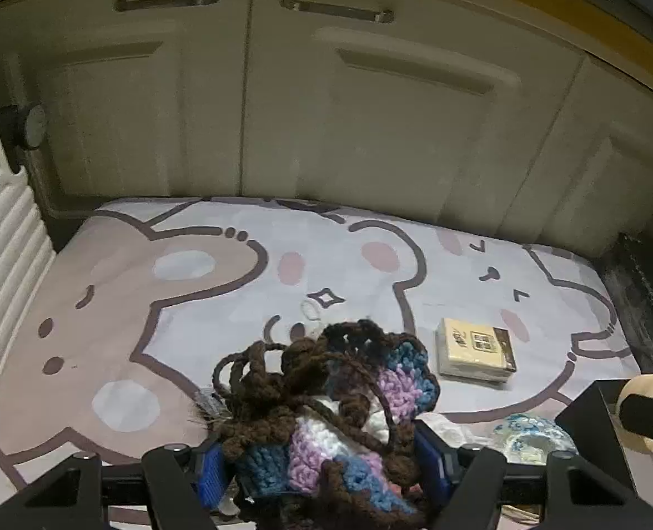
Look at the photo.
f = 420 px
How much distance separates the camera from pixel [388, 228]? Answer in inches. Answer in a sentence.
Pixel [388, 228] is at a depth of 20.1 inches.
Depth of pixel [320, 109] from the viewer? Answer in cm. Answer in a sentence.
From the lens, pixel [320, 109] is about 43.8 centimeters away.
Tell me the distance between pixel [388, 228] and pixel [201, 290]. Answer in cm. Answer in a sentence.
The distance of pixel [388, 228] from pixel [201, 290] is about 23.8 centimeters.
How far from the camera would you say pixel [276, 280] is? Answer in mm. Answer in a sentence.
Pixel [276, 280] is at a depth of 430 millimeters.
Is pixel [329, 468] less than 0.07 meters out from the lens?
No
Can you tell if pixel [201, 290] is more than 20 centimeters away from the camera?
Yes
